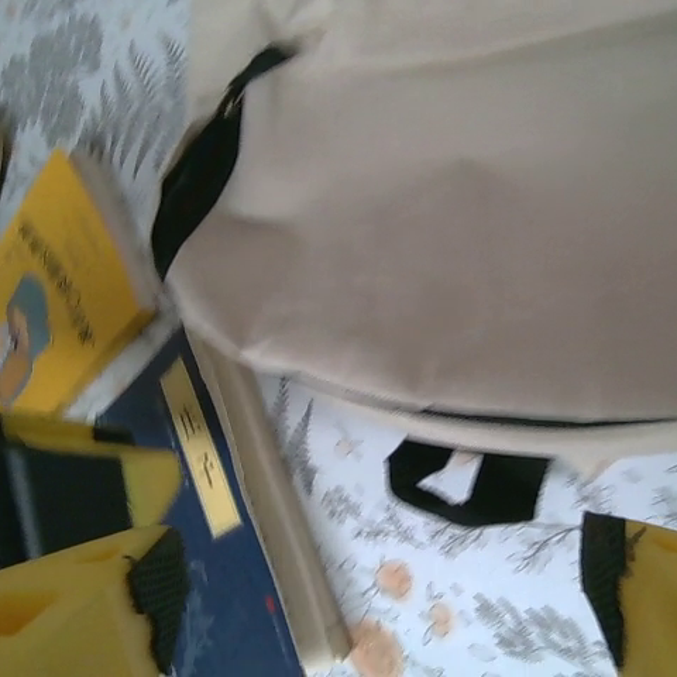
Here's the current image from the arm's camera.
<question>Along the approach axis, how far is the bag at (x=518, y=198) ahead of the jaws?
[A] 0.149 meters
[B] 0.100 meters</question>
<answer>[A] 0.149 meters</answer>
<question>Vertically, in the gripper's view, how far is the bag at (x=518, y=198) from the jaws' center line?
[A] 0.030 meters down
[B] 0.030 meters up</question>
<answer>[B] 0.030 meters up</answer>
<question>Quick one: is the bag at (x=518, y=198) leftward of the tool tip?
[A] No
[B] Yes</question>
<answer>[A] No</answer>
